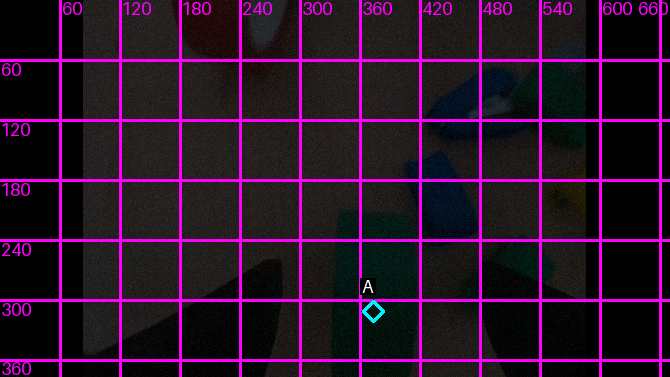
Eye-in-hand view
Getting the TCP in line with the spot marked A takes 0 cm left and 1 cm down.
